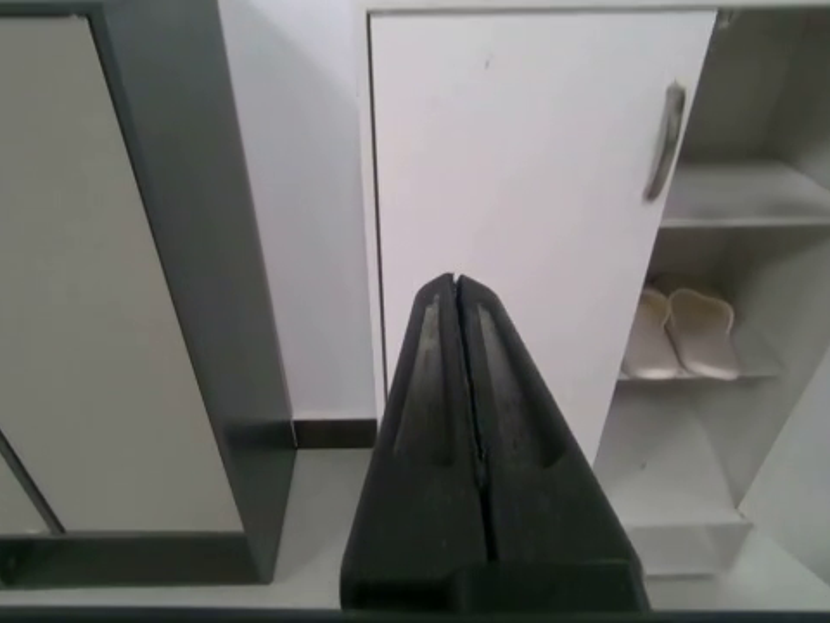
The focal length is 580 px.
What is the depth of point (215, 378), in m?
0.597
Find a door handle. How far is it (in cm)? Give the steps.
Location: (675, 94)
Opposite edges: (654, 199), (679, 86)
Span in pixels = sqrt((679 - 654)^2 + (199 - 86)^2) = 116 px
Actual span ≈ 8.5 cm
Depth = focal length * actual span / span in pixels = 580 * 8.5 / 116 = 42.5 cm
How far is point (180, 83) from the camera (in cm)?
50.6
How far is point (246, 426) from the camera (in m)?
0.706
